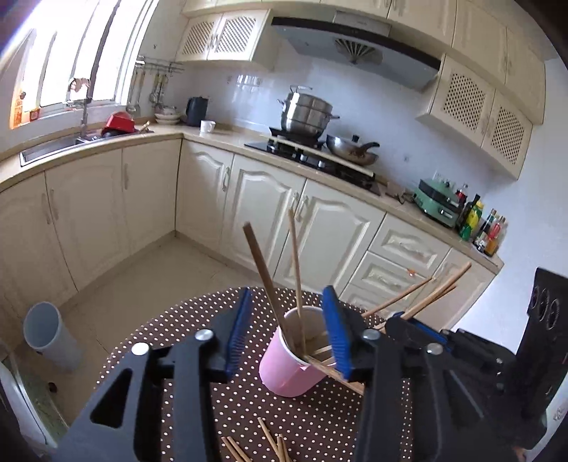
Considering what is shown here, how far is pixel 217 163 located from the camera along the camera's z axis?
113.9 centimetres

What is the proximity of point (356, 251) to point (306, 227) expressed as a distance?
11.32 inches

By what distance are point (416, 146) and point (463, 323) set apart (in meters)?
1.214

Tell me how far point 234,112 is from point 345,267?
57.56 inches

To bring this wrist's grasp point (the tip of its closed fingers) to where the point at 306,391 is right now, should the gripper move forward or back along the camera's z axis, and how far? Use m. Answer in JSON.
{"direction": "forward", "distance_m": 0.113}

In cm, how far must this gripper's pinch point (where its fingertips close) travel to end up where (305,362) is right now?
10.1

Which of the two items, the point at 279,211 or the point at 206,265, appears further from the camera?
the point at 206,265

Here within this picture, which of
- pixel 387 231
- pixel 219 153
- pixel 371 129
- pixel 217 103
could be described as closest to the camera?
pixel 387 231

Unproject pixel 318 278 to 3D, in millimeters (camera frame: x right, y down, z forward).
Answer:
(182, 228, 1222)

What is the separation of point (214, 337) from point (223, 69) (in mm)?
2033

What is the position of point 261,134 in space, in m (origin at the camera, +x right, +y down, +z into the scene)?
(-0.174, -0.722, 1.412)

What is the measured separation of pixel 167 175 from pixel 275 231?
76.2 cm

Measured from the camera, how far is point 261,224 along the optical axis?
1.208 metres

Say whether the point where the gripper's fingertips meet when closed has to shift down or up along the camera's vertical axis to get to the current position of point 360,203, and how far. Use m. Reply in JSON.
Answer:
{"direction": "up", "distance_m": 0.196}

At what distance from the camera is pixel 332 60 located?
3.733ft

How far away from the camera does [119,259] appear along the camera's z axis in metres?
1.029

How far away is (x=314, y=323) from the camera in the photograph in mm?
244

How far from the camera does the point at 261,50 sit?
3.446ft

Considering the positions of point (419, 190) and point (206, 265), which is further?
point (206, 265)

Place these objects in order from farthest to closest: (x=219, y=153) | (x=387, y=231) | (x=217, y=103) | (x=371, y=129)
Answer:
1. (x=217, y=103)
2. (x=371, y=129)
3. (x=219, y=153)
4. (x=387, y=231)

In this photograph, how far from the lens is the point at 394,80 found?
41.66 inches

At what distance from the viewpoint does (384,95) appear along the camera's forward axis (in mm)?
1135

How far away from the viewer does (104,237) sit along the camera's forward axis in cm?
86.4

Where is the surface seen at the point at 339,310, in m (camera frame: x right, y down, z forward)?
(0.025, 0.034, 0.097)

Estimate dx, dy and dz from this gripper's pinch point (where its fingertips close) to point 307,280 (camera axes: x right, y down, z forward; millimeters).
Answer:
(121, 211, 1127)

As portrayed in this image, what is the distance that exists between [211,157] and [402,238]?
1.106 meters

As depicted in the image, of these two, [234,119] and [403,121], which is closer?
[403,121]
